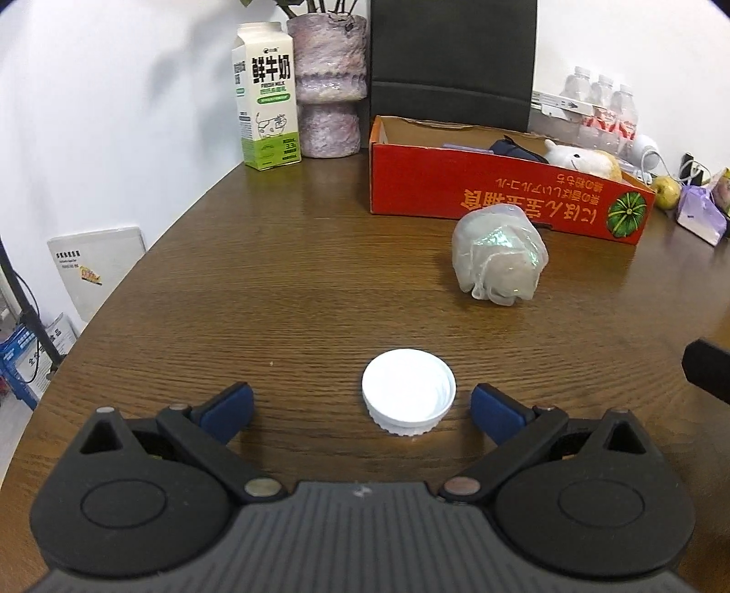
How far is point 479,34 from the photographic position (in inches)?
14.70

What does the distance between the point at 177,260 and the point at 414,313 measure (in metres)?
0.21

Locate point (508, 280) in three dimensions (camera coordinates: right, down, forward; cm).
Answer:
(8.7, -1.5, 19.2)

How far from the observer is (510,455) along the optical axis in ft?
0.23

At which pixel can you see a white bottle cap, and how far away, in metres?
(409,392), 0.143 metres

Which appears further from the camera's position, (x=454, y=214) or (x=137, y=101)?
(x=137, y=101)

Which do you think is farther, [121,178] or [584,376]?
[121,178]

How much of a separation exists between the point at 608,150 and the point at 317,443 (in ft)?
2.45

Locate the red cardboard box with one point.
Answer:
(461, 188)

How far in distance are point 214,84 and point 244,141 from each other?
208mm

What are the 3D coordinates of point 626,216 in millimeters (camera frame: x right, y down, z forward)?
(298, -99, 291)

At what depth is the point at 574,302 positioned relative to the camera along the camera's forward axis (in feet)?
0.73

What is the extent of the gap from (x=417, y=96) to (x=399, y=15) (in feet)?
0.46

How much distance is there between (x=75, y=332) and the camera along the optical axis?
0.95 metres

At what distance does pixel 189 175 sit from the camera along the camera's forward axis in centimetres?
63.5

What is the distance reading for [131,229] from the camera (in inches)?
27.59

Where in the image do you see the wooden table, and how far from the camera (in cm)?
[297,282], 23.9 cm

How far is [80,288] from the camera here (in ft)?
2.67

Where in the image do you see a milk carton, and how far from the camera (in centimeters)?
(266, 98), 40.8 centimeters

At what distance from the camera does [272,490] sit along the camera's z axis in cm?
5.8

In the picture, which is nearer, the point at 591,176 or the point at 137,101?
the point at 591,176
